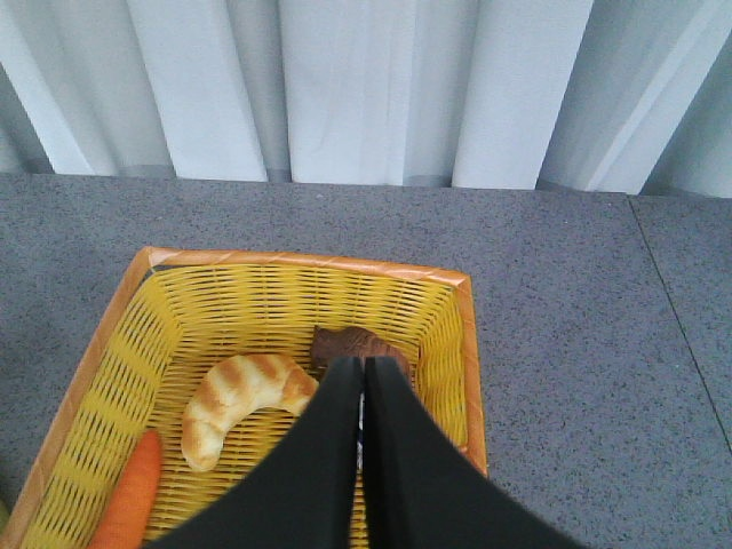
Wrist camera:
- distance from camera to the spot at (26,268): 54.6 centimeters
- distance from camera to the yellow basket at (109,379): 41.9 centimeters
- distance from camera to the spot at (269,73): 55.9 centimeters
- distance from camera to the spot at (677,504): 43.3 centimeters
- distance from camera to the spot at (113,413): 41.8 centimeters
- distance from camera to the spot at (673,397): 48.9 centimeters
